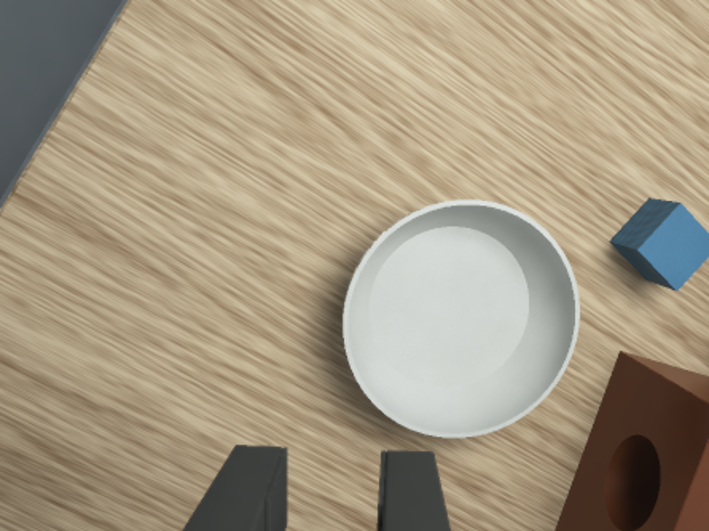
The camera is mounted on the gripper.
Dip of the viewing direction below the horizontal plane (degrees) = 79
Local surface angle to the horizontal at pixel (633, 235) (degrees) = 90
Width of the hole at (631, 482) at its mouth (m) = 0.045
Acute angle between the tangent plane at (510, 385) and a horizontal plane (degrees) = 58
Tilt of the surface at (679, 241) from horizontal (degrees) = 0
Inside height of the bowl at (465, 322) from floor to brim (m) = 0.028
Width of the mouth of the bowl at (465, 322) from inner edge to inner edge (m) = 0.107
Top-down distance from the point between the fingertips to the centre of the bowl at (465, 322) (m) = 0.077
